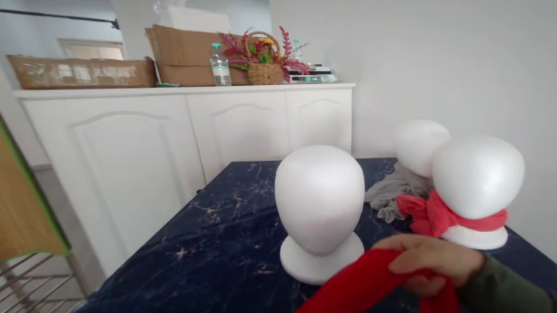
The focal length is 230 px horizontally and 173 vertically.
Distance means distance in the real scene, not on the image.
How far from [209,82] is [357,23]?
5.301ft

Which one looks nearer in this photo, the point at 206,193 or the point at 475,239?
the point at 475,239

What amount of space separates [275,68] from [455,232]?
907 millimetres

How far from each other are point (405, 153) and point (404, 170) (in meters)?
0.071

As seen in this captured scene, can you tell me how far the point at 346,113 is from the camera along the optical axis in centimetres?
123.0

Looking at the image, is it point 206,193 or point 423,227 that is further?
point 206,193

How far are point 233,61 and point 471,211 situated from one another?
1073 millimetres

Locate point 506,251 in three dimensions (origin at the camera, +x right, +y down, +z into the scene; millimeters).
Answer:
(456, 254, 422)

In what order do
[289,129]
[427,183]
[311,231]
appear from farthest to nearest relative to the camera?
[289,129] > [427,183] > [311,231]

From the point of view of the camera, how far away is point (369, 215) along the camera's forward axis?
1.944 feet

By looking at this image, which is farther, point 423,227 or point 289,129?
point 289,129

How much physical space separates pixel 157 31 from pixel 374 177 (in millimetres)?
1041

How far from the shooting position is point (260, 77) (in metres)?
0.929

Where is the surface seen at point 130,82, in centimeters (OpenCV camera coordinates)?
(-48.3, -33.5, 83.7)

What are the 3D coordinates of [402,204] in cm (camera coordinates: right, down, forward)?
(30.4, 15.5, 54.0)

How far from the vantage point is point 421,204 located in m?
0.489

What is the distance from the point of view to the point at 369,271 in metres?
0.237

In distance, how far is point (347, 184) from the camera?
0.368m

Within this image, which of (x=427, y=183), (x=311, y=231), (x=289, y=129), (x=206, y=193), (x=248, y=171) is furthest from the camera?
(x=289, y=129)

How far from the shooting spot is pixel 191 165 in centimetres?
106.3

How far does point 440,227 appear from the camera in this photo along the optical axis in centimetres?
43.3

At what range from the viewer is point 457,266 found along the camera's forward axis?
224 mm

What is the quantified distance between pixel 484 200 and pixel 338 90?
3.042 ft
